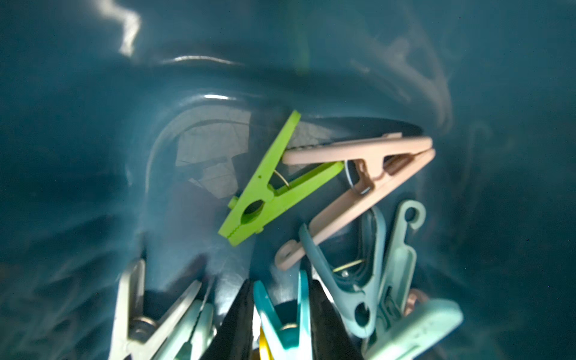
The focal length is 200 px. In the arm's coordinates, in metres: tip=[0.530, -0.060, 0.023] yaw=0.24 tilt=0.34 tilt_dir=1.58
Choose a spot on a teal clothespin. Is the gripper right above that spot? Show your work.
Teal clothespin: pixel (304, 313)
Going straight down, the gripper lands at: (282, 288)
Offset right in the image ≈ 0.009 m
Offset up in the image ≈ -0.002 m
Image right, in the arm's axes = (cos(yaw), sin(yaw)) = (cos(0.24), sin(0.24)) = (0.971, 0.238)
Image up, in the arm's axes = (-sin(yaw), cos(yaw)) = (-0.238, 0.971)
Move = offset right × image right + offset up × image up = 0.009 × (0.971, 0.238) + (-0.002) × (-0.238, 0.971) = (0.009, 0.000) m
Target = tip + move = (0.530, -0.060) + (0.009, 0.000) = (0.539, -0.060) m
Distance to move = √(0.009² + 0.000²) = 0.009 m
Lined up (within 0.02 m)? 0.009 < 0.02, so yes
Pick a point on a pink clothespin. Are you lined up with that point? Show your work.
Pink clothespin: pixel (367, 174)
Going straight down, the gripper lands at: (282, 288)
Offset right in the image ≈ 0.032 m
Offset up in the image ≈ 0.053 m
Image right, in the arm's axes = (cos(yaw), sin(yaw)) = (cos(0.24), sin(0.24)) = (0.971, 0.238)
Image up, in the arm's axes = (-sin(yaw), cos(yaw)) = (-0.238, 0.971)
Move = offset right × image right + offset up × image up = 0.032 × (0.971, 0.238) + 0.053 × (-0.238, 0.971) = (0.018, 0.059) m
Target = tip + move = (0.530, -0.060) + (0.018, 0.059) = (0.548, -0.001) m
Distance to move = √(0.018² + 0.059²) = 0.062 m
Lined up (within 0.02 m)? 0.062 ≥ 0.02, so no
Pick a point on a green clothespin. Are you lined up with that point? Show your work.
Green clothespin: pixel (268, 189)
Going straight down, the gripper lands at: (282, 288)
Offset right in the image ≈ -0.007 m
Offset up in the image ≈ 0.047 m
Image right, in the arm's axes = (cos(yaw), sin(yaw)) = (cos(0.24), sin(0.24)) = (0.971, 0.238)
Image up, in the arm's axes = (-sin(yaw), cos(yaw)) = (-0.238, 0.971)
Move = offset right × image right + offset up × image up = -0.007 × (0.971, 0.238) + 0.047 × (-0.238, 0.971) = (-0.018, 0.044) m
Target = tip + move = (0.530, -0.060) + (-0.018, 0.044) = (0.512, -0.016) m
Distance to move = √((-0.018)² + 0.044²) = 0.048 m
Lined up (within 0.02 m)? 0.048 ≥ 0.02, so no
